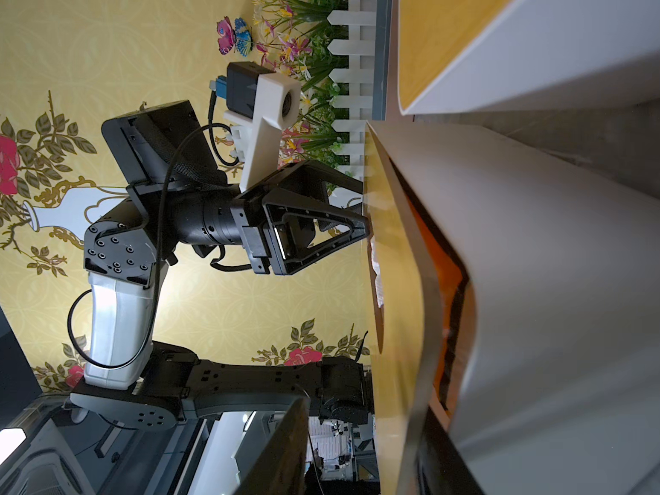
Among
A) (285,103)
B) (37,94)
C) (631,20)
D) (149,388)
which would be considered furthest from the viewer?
(37,94)

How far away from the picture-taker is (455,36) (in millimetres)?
59

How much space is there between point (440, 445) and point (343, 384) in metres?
0.426

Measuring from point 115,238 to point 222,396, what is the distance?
270 millimetres

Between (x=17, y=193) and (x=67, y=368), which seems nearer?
(x=17, y=193)

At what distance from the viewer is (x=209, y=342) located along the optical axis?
805 mm

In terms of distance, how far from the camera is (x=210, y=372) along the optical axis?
47.0 cm

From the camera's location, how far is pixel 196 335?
0.794 meters

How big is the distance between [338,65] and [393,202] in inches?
20.05

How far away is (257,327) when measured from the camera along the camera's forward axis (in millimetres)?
795

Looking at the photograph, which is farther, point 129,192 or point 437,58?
point 129,192

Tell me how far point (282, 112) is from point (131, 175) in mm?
148

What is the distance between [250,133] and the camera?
22.8cm

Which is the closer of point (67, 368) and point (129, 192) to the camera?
point (129, 192)

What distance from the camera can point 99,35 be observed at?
0.556 meters

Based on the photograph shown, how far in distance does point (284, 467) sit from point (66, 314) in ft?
3.076

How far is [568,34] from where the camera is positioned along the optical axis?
4.9cm

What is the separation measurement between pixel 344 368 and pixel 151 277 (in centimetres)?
31.5

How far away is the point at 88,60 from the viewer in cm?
57.0

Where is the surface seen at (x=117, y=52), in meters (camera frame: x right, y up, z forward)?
(-0.388, 0.334, 0.566)

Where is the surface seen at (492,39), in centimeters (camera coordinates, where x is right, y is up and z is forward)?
(3.0, 3.6, 5.1)

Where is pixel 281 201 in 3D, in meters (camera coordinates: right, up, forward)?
(-0.036, 0.033, 0.228)

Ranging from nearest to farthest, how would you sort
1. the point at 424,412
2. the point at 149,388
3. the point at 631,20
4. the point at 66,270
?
the point at 631,20, the point at 424,412, the point at 149,388, the point at 66,270
